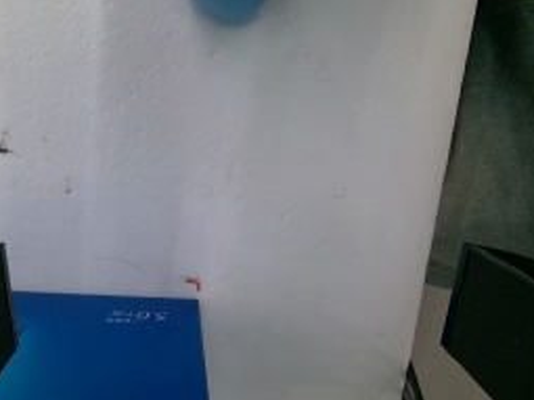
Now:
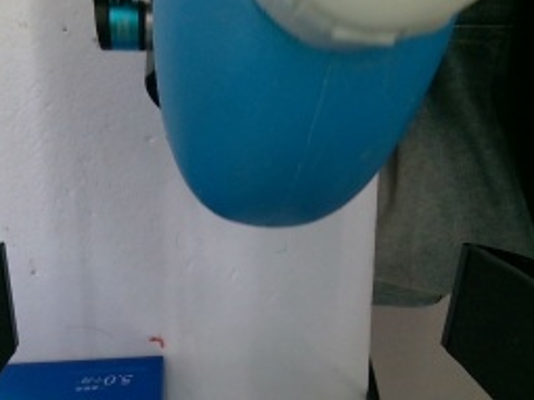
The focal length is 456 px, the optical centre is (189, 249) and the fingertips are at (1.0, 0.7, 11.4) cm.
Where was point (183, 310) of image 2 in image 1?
[226, 252]
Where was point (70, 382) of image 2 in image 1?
[100, 313]
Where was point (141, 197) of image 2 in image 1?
[197, 119]
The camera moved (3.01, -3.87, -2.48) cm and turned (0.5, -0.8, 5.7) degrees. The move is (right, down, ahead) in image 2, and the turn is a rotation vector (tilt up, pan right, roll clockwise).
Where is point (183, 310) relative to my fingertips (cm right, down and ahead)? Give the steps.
Same point in image 1: (226, 252)
Lens distortion: small
With the camera's turn undone = (226, 252) rotated by (-0.5, 0.8, -5.7) degrees = (233, 252)
Shift in y = 252 - 310 = -58 px
Pixels from centre = 252 - 249 = 3 px
Depth = (focal length * move down - pixels from centre * move ahead) / shift = (456 * (-3.87) - 3 * (-2.48)) / (-58) = (-1764.72 - (-7.44)) / (-58) = -1757.28 / (-58) = 30.3 cm
Right of the camera = (x - centre x) * depth / focal length = (183 - 189) * 30.3 / 456 = -0.4 cm
Down from the camera = (y - centre y) * depth / focal length = (310 - 249) * 30.3 / 456 = 4.1 cm
From the fingertips = (right, down, depth) - fingertips = (-0.4, 4.1, 30.3) - (1.0, 0.7, 11.4) = (-1.4, 3.4, 18.9) cm
Between the fingers? no
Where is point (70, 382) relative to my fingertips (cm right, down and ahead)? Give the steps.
Same point in image 1: (100, 313)
Lens distortion: small
With the camera's turn undone = (100, 313) rotated by (-0.5, 0.8, -5.7) degrees = (113, 325)
Shift in y = 325 - 382 = -57 px
Pixels from centre = 325 - 249 = 76 px
Depth = (focal length * move down - pixels from centre * move ahead) / shift = (456 * (-3.87) - 76 * (-2.48)) / (-57) = (-1764.72 - (-188.48)) / (-57) = -1576.24 / (-57) = 27.7 cm
Right of the camera = (x - centre x) * depth / focal length = (70 - 189) * 27.7 / 456 = -7.2 cm
Down from the camera = (y - centre y) * depth / focal length = (382 - 249) * 27.7 / 456 = 8.1 cm
From the fingertips = (right, down, depth) - fingertips = (-7.2, 8.1, 27.7) - (1.0, 0.7, 11.4) = (-8.2, 7.4, 16.3) cm
Between the fingers? no
